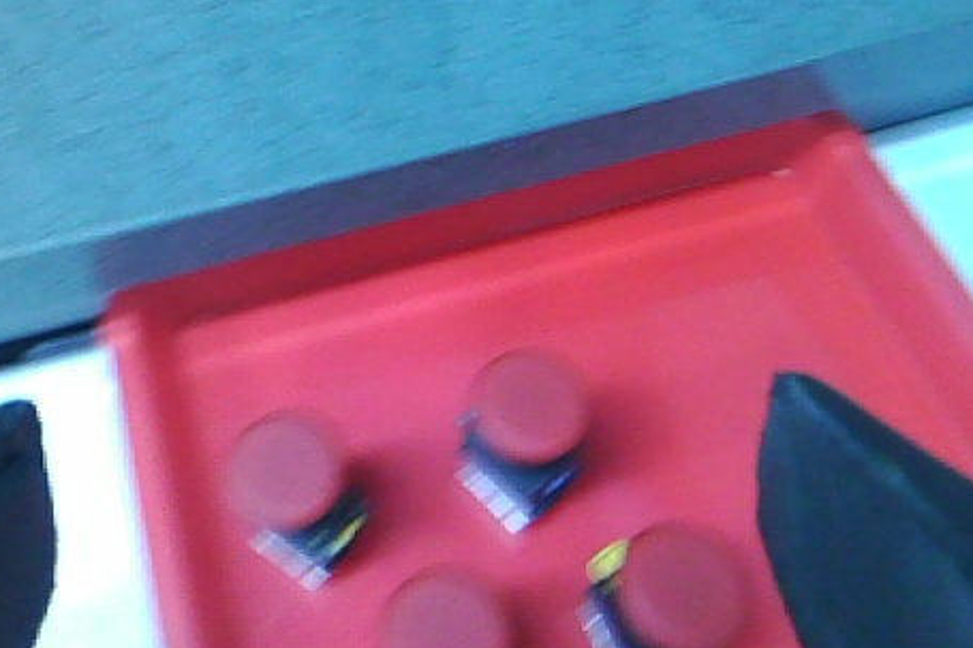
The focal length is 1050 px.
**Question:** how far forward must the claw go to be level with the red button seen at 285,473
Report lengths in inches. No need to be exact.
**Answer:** About 7 in along the axis.

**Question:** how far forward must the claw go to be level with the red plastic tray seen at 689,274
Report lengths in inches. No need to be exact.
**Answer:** About 12 in along the axis.

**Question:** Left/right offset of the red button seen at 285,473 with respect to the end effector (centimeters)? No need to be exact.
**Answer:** Roughly 4 cm to the left for the red button seen at 285,473.

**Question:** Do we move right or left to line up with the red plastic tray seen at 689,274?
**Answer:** I'm going with right.

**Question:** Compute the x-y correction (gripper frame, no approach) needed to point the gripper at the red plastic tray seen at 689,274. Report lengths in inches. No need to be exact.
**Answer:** In the end effector's frame, pointing the fingers straight at the red plastic tray seen at 689,274 calls for a shift of 5 in to the right and 5 in down.

